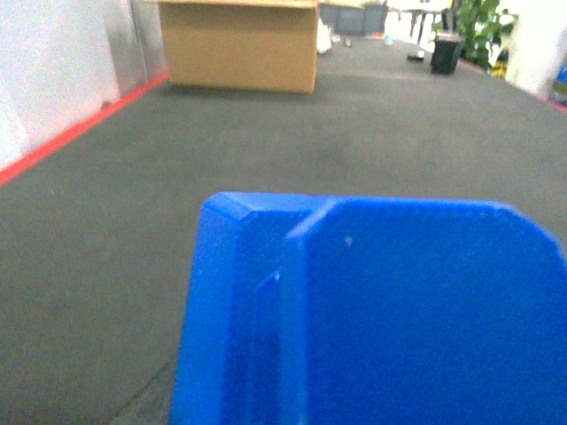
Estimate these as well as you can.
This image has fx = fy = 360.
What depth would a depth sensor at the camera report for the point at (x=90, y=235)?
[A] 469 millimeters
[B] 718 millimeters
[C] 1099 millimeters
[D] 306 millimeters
[A] 469 millimeters
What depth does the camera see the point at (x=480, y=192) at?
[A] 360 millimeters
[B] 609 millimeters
[B] 609 millimeters
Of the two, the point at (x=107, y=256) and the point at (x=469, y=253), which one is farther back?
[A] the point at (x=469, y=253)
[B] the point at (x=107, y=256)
[B] the point at (x=107, y=256)
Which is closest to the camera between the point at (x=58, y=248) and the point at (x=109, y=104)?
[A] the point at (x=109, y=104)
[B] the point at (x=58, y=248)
[B] the point at (x=58, y=248)
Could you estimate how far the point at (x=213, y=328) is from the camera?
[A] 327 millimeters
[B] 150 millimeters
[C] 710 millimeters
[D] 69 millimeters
[D] 69 millimeters
